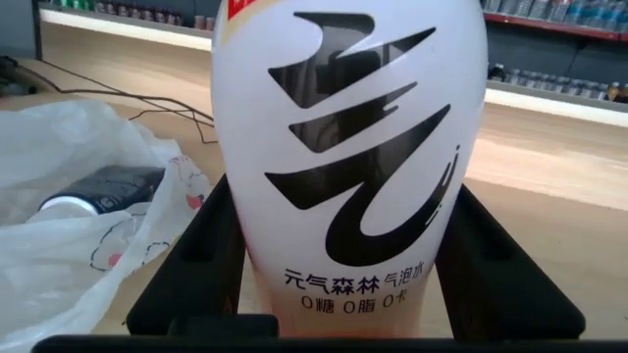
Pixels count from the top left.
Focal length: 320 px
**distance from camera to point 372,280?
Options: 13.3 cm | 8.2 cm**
8.2 cm

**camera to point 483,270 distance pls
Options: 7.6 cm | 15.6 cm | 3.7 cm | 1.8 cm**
7.6 cm

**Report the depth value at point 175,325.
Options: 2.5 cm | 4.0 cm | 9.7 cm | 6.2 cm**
6.2 cm

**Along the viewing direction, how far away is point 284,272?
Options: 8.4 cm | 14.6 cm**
8.4 cm

